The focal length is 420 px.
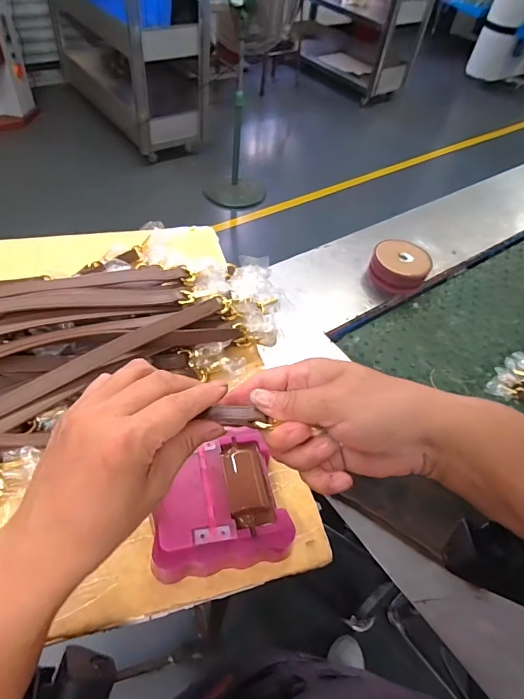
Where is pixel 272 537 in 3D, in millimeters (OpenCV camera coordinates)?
(8, 144, 322)

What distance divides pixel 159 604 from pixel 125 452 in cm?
16.6

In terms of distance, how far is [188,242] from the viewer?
1.933 ft

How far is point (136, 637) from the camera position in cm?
111.2

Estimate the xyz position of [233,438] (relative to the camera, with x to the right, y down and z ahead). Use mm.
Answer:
(-25, 78, 368)

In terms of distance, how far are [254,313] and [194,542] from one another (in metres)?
0.24

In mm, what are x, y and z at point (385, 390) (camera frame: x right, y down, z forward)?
(71, 24, 249)

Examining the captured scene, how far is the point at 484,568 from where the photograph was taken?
27.2 centimetres

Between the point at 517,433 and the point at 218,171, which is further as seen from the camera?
the point at 218,171

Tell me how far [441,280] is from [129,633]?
119.4 cm

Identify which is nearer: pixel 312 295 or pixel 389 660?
pixel 312 295

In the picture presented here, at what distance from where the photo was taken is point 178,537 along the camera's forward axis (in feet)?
1.01

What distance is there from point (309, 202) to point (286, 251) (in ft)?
1.06

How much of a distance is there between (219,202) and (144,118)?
622 mm

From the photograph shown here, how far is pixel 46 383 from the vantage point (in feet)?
1.18

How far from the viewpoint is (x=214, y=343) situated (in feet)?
1.45

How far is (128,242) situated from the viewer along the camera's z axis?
547mm

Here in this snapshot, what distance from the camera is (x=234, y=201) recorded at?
2579mm

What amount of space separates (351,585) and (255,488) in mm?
1117

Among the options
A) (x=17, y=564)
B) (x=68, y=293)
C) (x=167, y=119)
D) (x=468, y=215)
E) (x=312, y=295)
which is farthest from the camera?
(x=167, y=119)

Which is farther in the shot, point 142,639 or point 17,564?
point 142,639

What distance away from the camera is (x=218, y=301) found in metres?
0.44

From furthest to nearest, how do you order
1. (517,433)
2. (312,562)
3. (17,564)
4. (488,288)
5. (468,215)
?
1. (468,215)
2. (488,288)
3. (312,562)
4. (517,433)
5. (17,564)
